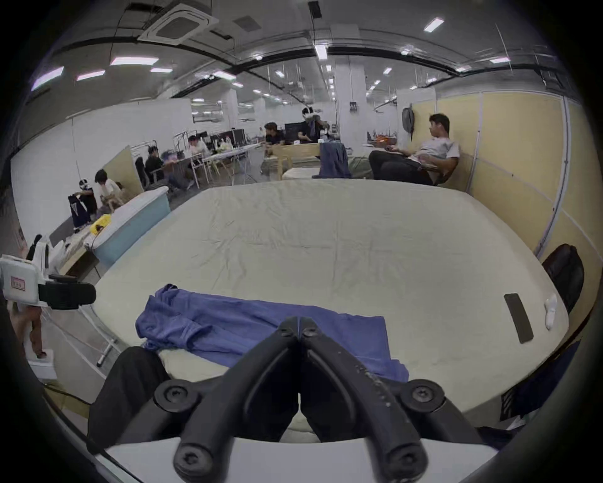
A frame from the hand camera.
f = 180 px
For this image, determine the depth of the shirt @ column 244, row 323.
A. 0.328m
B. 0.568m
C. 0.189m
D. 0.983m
A
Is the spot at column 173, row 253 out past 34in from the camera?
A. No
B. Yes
A
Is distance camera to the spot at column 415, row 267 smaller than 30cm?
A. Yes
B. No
B
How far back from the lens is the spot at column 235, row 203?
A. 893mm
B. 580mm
A
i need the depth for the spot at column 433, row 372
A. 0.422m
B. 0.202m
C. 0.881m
B
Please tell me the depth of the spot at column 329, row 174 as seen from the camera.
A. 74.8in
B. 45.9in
B
